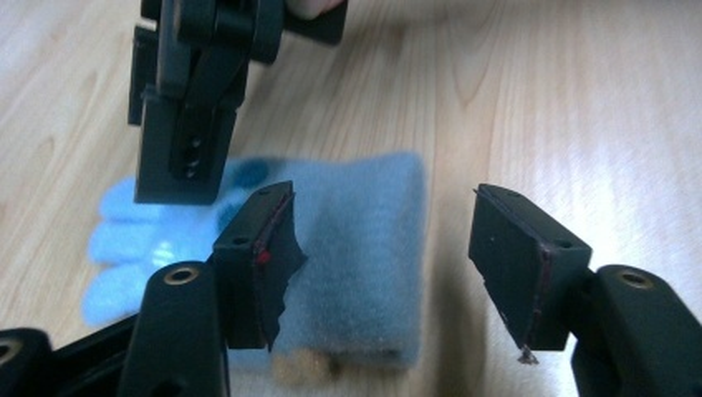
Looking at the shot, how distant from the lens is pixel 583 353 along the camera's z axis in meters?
0.07

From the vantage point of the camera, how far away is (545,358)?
10.3cm

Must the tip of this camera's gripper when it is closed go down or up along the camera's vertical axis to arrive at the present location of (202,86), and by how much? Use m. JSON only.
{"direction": "up", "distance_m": 0.039}

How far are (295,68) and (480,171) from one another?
106mm

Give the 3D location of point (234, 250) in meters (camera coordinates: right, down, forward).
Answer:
(-0.022, 0.010, 0.068)

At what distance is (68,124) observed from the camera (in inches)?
7.94

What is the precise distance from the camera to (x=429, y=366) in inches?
4.25

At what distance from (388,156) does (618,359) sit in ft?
0.32

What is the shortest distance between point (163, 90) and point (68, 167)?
0.400 feet

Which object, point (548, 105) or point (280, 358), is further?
point (548, 105)

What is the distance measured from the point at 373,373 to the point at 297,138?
100 millimetres

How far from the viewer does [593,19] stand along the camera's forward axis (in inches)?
6.13

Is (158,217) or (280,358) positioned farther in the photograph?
(158,217)

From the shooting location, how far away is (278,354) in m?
0.11

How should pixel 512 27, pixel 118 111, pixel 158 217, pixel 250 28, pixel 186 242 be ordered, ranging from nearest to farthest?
pixel 250 28 → pixel 186 242 → pixel 158 217 → pixel 512 27 → pixel 118 111

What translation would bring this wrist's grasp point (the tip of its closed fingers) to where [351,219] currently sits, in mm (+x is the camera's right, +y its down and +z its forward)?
(-10, 0, 8)

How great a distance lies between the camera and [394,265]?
0.357 feet

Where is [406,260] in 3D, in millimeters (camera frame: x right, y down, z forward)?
(18, 20, 115)

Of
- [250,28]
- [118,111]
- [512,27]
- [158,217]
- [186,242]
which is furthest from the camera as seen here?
[118,111]

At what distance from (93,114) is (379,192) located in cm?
17.9

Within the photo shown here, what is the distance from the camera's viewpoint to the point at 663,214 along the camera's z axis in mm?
114

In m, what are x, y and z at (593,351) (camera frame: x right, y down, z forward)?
(0.044, 0.028, 0.064)

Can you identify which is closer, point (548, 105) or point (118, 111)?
point (548, 105)

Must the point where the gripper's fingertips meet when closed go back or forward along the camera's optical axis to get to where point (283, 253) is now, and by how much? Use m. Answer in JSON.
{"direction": "back", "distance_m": 0.027}

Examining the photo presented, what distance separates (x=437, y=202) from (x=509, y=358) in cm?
5.5

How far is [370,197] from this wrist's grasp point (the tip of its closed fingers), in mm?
13

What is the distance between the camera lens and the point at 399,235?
0.12m
